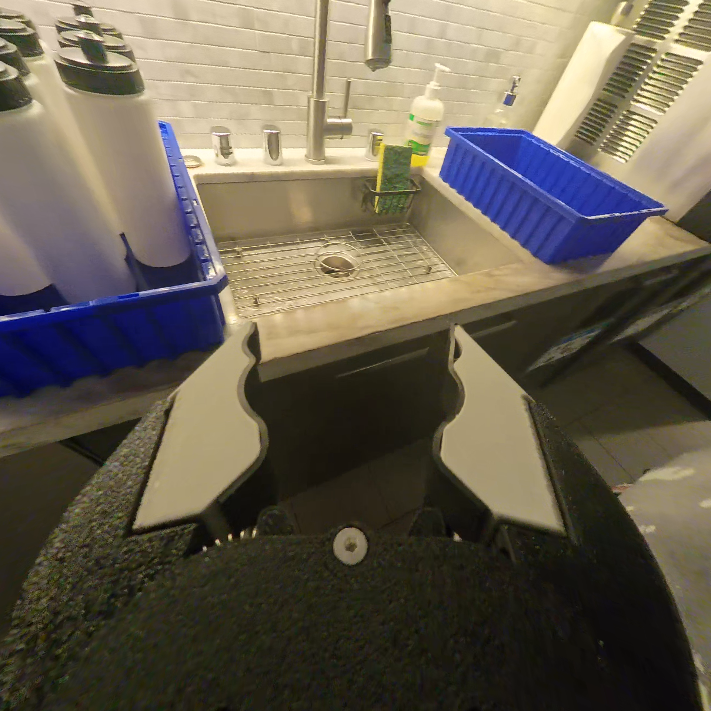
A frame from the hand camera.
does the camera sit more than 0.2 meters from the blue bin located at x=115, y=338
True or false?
true
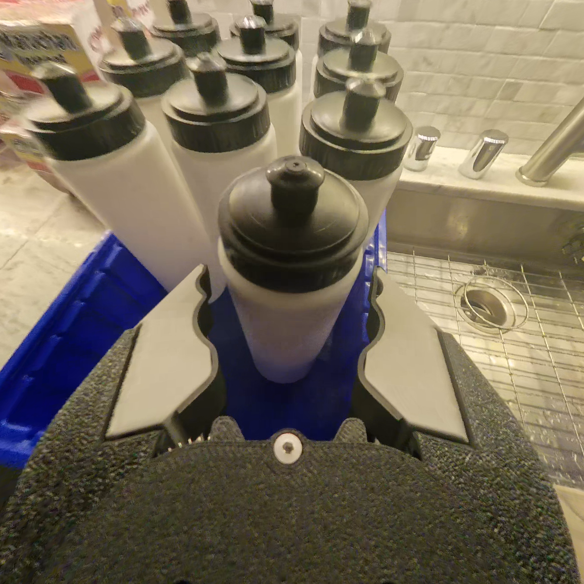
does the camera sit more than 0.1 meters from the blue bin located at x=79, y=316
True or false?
true
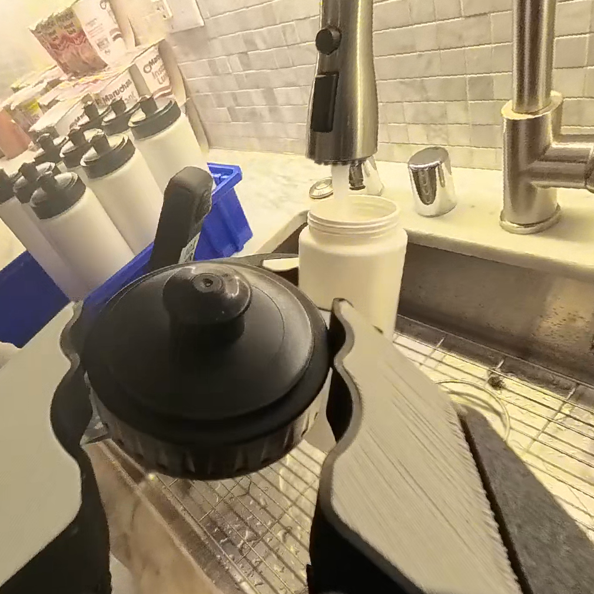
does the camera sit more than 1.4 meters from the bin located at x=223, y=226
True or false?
false
